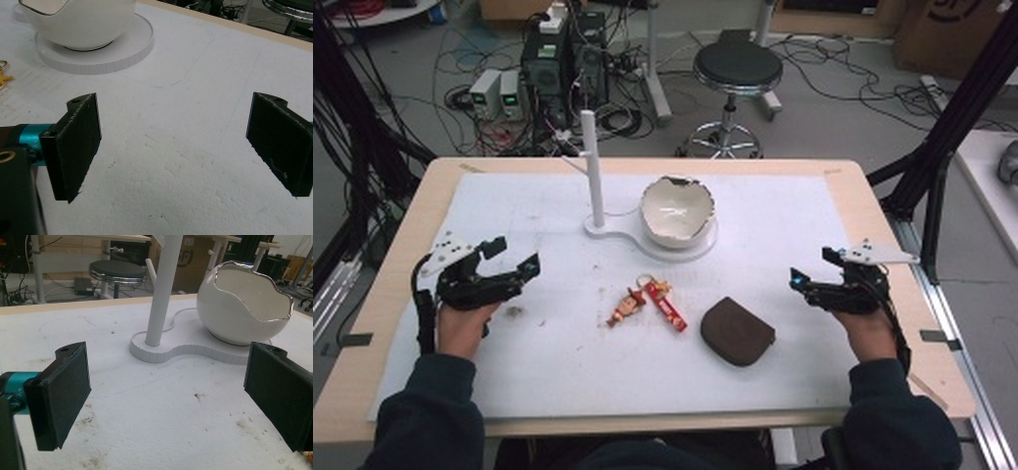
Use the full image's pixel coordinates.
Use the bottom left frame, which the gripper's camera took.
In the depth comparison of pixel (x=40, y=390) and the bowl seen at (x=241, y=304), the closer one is pixel (x=40, y=390).
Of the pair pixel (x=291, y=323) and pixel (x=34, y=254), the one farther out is pixel (x=34, y=254).
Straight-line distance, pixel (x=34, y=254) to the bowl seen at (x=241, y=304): 159.4 cm.
